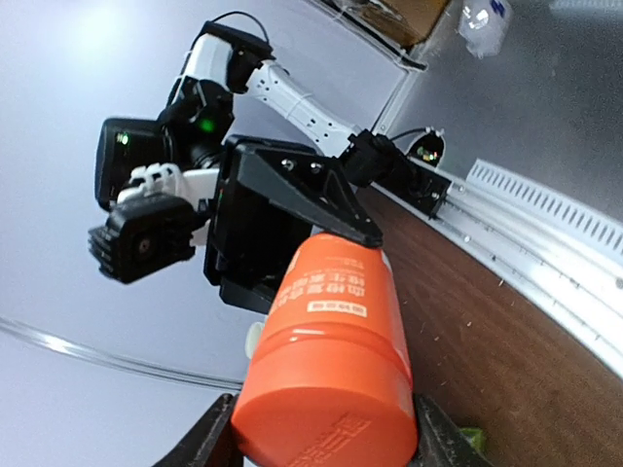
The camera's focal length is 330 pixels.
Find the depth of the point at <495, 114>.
0.439 m
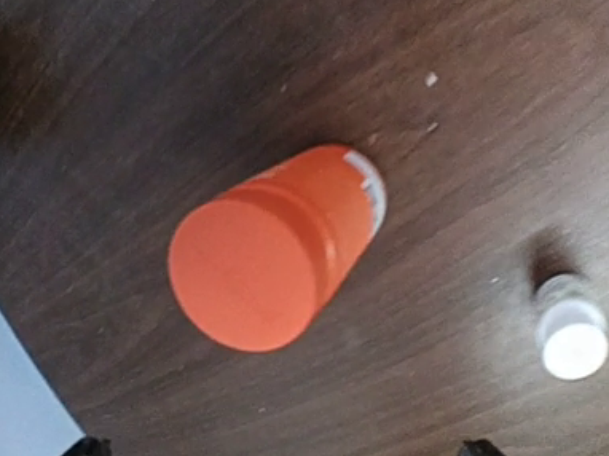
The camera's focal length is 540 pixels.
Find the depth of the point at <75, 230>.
0.328 m
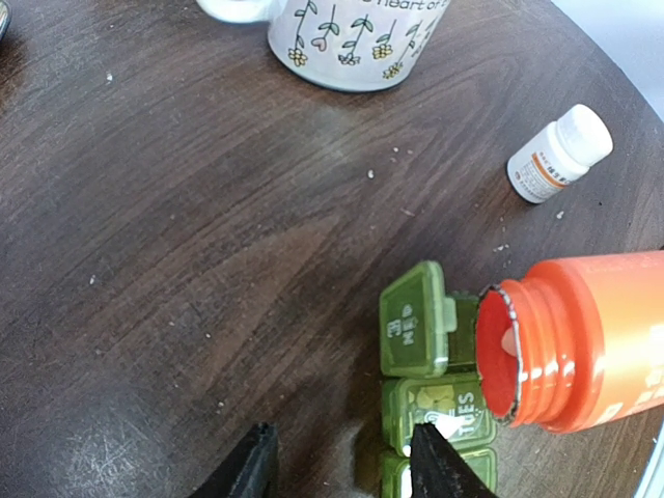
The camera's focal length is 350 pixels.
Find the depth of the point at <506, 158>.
0.188 m
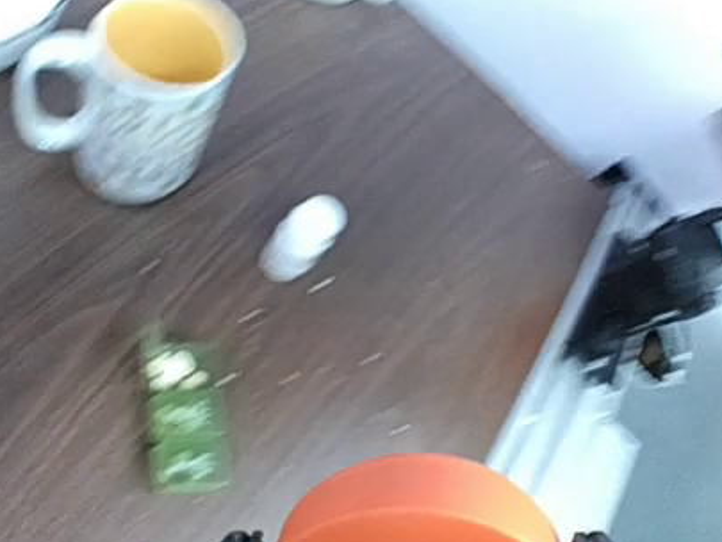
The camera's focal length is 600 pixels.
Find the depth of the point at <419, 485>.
0.083 m
